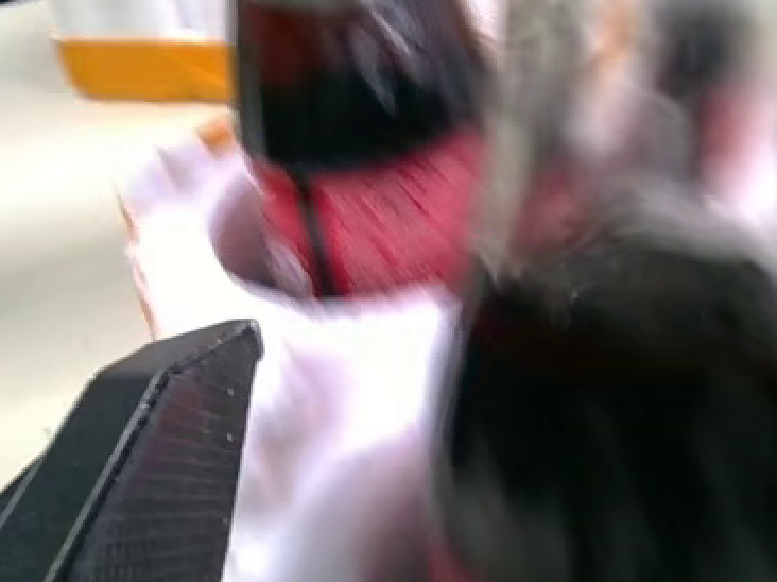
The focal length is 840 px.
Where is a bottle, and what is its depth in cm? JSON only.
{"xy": [359, 64], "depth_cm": 13.7}
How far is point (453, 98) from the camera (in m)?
0.145
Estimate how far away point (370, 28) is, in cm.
13.6
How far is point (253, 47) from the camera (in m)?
0.144
